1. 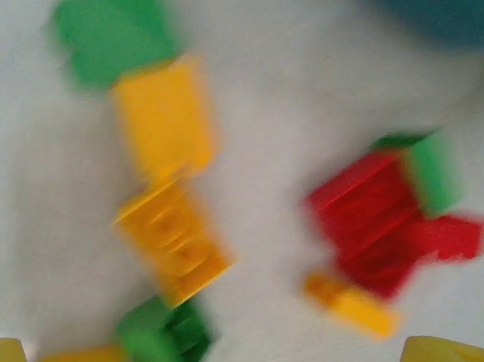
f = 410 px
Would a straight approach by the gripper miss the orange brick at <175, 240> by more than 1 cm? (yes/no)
yes
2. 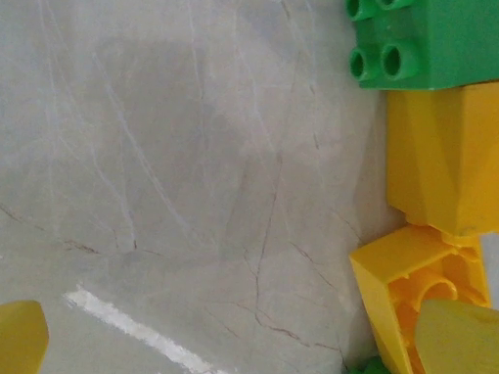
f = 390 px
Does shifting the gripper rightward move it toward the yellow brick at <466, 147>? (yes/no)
yes
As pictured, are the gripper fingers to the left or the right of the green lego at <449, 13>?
left
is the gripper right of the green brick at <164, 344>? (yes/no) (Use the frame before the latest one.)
yes
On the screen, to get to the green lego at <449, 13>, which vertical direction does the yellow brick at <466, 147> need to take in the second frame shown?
up
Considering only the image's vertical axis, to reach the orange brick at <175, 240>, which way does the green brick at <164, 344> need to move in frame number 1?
up
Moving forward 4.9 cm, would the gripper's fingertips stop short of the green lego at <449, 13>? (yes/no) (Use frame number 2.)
no
